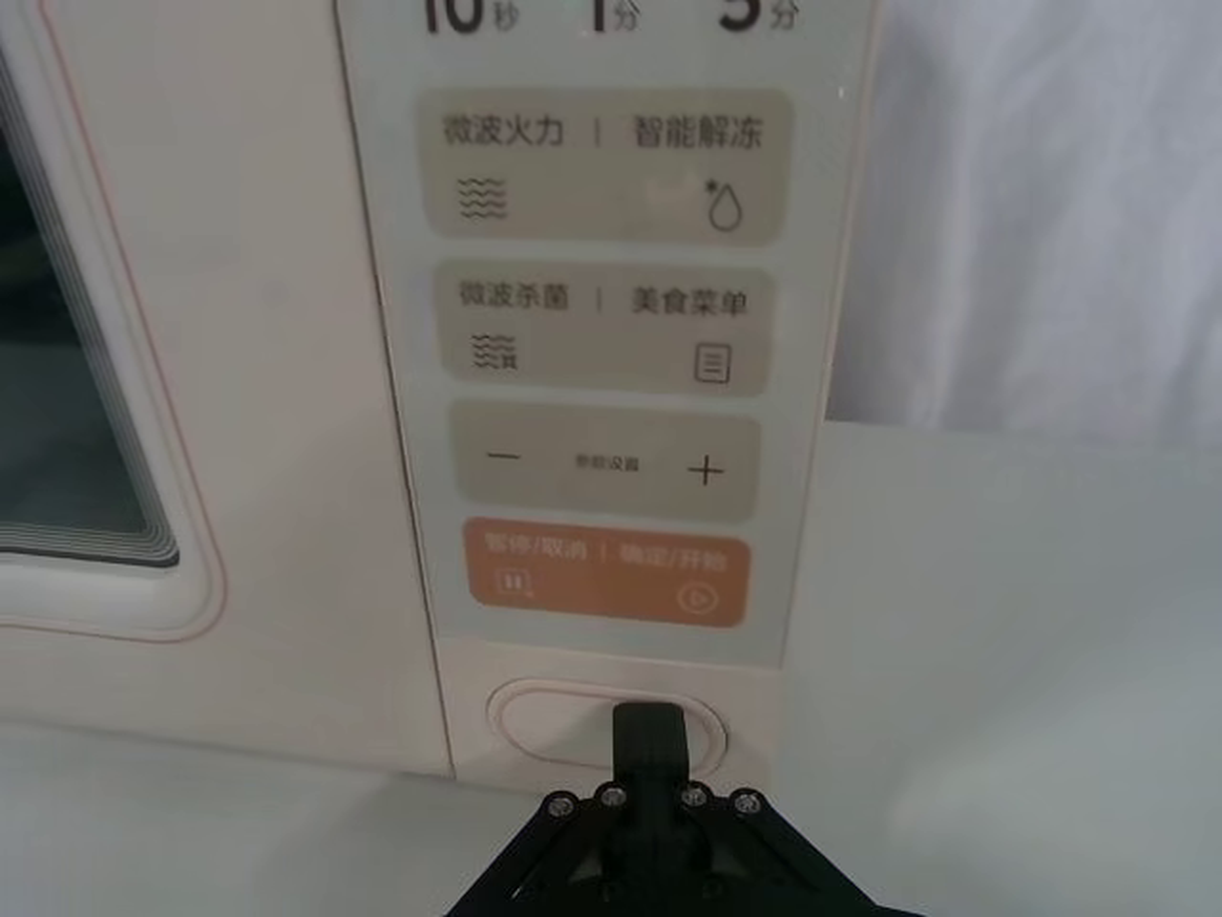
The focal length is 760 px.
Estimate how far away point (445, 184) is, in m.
0.122
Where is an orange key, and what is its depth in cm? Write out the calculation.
Pixel: (602, 570)
Opposite edges: (467, 560), (747, 584)
Size in the image = √((747 − 467)² + (584 − 560)²) = 281 px
True size ≈ 5.8 cm
Depth = focal length × true size ÷ size in the image = 760 × 5.8 ÷ 281 = 15.7 cm
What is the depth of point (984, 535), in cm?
31.9
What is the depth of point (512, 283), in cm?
12.8
